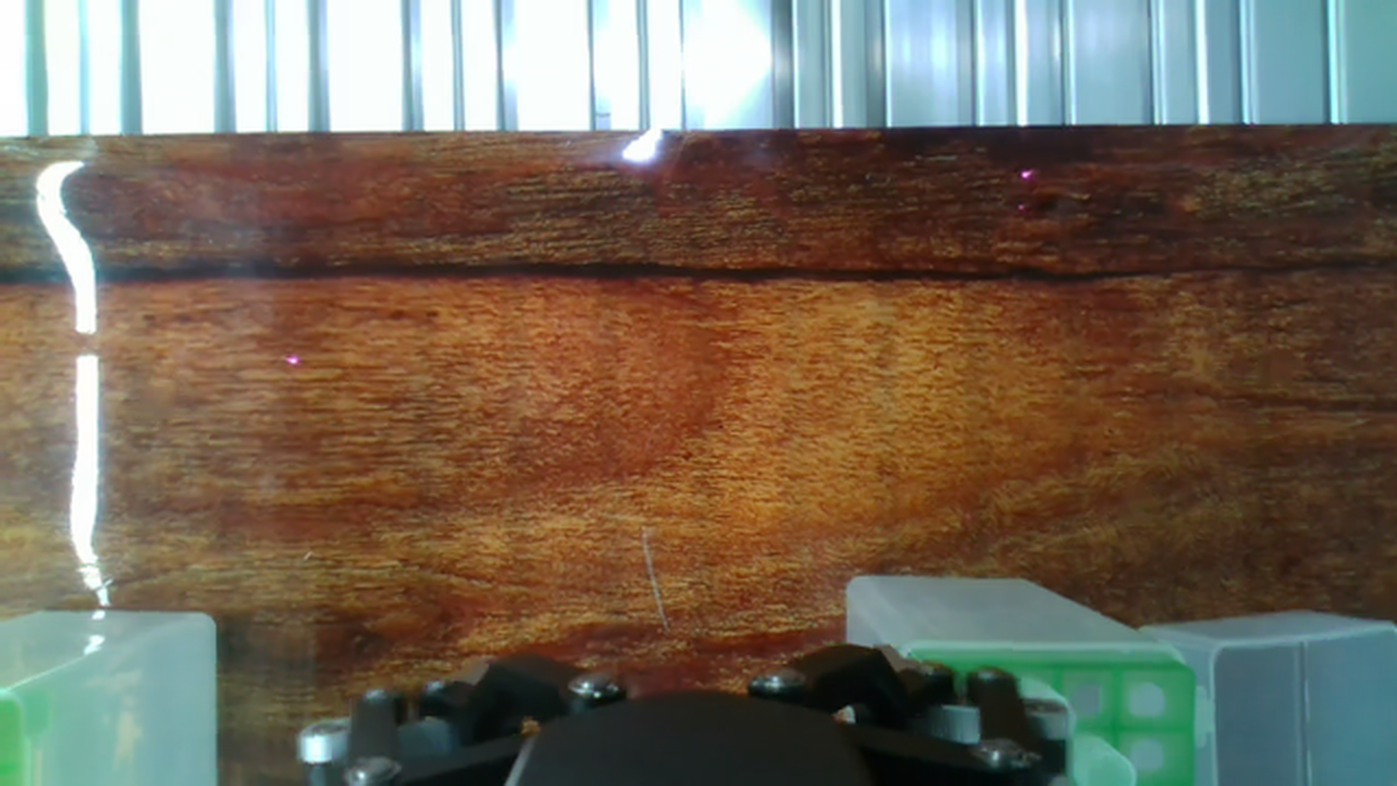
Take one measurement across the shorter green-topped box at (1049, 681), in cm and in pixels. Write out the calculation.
Actual span ≈ 14.1 cm
Endpoints: (850, 587), (1192, 748)
Span in the image = sqrt((1192 - 850)^2 + (748 - 587)^2) = 378 px
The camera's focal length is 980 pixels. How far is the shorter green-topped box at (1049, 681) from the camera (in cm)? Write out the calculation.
Distance = focal length * actual span / span in the image = 980 * 14.1 / 378 = 36.6 cm
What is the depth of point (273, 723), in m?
0.421
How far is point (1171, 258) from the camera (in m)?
0.429
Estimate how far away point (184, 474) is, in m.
0.421
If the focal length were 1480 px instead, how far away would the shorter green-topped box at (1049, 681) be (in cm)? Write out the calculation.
Distance = focal length * actual span / span in the image = 1480 * 14.1 / 378 = 55.2 cm
